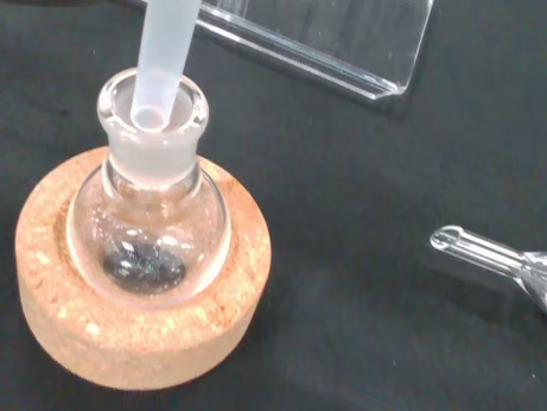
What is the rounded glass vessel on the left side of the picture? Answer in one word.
Flask
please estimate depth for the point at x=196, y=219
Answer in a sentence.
Its depth is about 0.218 meters.
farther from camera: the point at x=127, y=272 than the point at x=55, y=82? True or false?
False.
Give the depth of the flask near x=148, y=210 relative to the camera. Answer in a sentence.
I'd say 0.209 meters.
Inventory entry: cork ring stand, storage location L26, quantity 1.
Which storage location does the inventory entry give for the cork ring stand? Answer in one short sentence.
The storage location is L26.
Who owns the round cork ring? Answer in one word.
Unknown
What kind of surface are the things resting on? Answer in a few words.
A dark, flat tabletop
